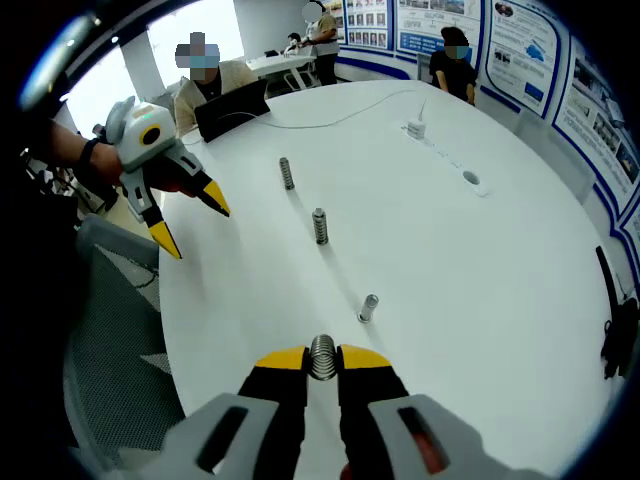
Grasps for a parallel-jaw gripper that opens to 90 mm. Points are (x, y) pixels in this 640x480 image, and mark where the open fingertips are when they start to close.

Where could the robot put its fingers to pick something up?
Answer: [[305, 229], [337, 228]]

